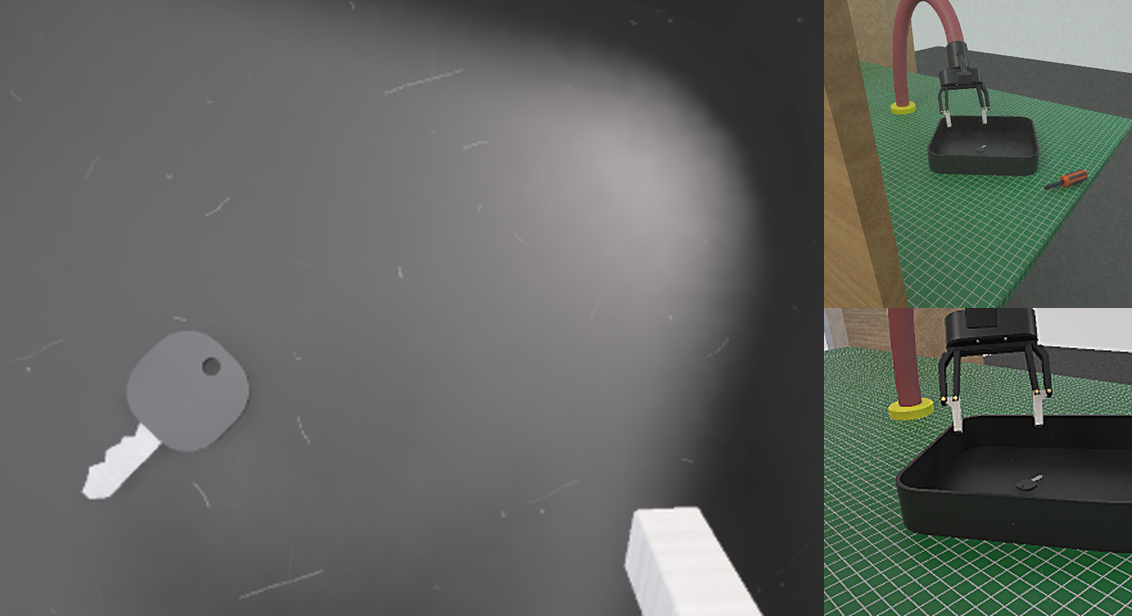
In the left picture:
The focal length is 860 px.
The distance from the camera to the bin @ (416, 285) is nineteen centimetres.
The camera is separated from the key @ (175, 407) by eighteen centimetres.
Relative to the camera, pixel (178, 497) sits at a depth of eighteen centimetres.
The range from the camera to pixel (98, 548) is eighteen centimetres.
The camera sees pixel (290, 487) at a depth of eighteen centimetres.
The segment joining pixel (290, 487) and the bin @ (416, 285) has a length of five centimetres.
